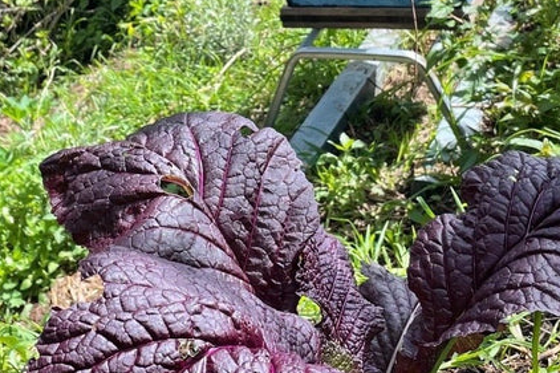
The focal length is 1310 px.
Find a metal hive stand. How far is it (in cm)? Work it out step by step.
Pixel: (356, 55)
Edge pixels: (284, 67), (434, 73)
Size in the image = sqrt((434 - 284)^2 + (73 - 67)^2) = 150 px
Real size: about 32.8 cm
Depth = focal length * real size / size in the image = 1310 * 32.8 / 150 = 286.5 cm
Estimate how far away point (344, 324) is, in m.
1.873
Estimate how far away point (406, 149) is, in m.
2.916
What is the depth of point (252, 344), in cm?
170.9
